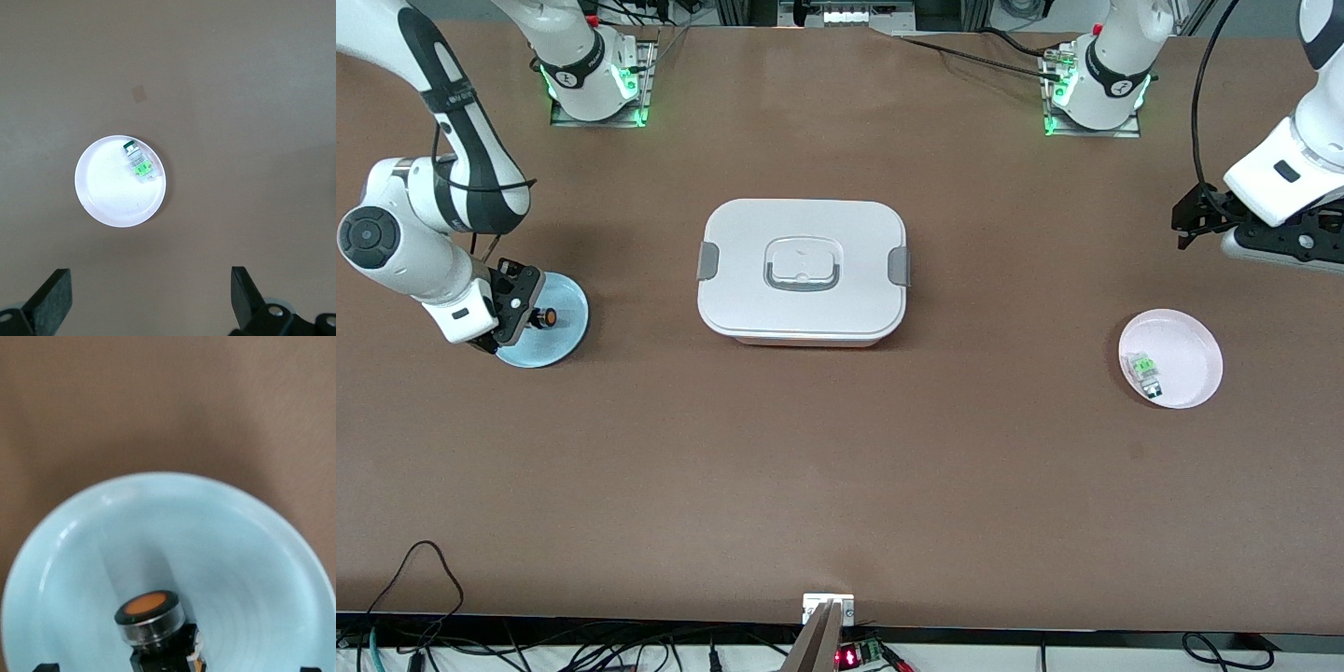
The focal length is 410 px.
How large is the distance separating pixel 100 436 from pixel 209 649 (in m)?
0.13

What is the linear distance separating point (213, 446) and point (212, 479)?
0.02 meters

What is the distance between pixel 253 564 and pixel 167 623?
0.181 feet

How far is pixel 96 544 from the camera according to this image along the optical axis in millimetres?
228

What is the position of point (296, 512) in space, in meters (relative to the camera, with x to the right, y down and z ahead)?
(0.069, 0.005, 0.213)

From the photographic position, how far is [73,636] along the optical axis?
240 mm

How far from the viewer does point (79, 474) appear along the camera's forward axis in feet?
0.76

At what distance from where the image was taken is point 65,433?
228mm

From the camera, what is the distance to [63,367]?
224mm

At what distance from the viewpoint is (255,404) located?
20.9 cm

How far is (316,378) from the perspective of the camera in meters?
0.20

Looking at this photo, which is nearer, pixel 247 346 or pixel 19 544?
pixel 247 346

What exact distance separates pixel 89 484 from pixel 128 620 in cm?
7.7

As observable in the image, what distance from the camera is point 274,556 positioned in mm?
210

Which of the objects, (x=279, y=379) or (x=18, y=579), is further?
(x=18, y=579)

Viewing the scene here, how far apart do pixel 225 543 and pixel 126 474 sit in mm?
65

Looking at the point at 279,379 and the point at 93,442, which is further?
the point at 93,442

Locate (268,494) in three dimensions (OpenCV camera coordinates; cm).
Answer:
(5.4, -0.5, 21.4)

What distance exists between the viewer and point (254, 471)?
21.4cm

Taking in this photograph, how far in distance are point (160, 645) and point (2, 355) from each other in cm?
17.3

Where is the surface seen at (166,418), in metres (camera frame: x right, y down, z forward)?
(0.000, -0.045, 0.218)
